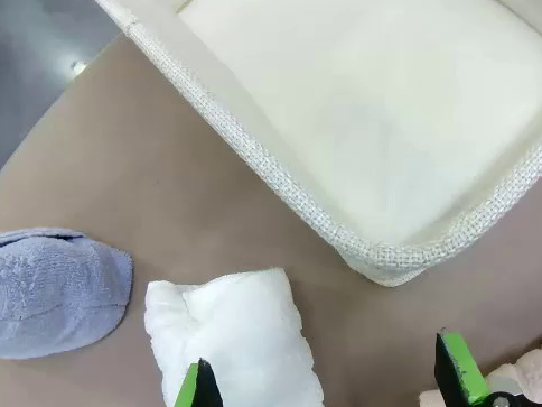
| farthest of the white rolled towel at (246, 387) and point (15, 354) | point (15, 354) |
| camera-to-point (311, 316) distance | 9 inches |
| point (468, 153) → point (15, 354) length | 12 inches |
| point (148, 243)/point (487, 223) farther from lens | point (148, 243) |
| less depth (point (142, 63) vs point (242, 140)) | point (242, 140) |
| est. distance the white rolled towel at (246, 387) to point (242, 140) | 4 inches |
